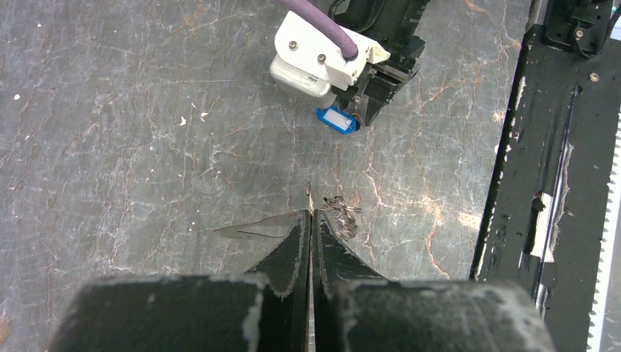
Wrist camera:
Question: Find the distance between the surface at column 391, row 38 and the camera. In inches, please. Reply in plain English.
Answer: 9.3 inches, roughly.

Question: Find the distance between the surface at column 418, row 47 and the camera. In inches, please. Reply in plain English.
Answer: 9.9 inches, roughly.

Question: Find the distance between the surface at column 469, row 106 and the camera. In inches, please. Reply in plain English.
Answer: 14.4 inches, roughly.

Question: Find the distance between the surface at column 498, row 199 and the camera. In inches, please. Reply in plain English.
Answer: 13.5 inches, roughly.

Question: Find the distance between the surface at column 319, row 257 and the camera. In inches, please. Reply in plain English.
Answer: 3.6 inches, roughly.

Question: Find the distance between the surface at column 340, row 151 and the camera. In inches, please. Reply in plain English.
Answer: 14.0 inches, roughly.

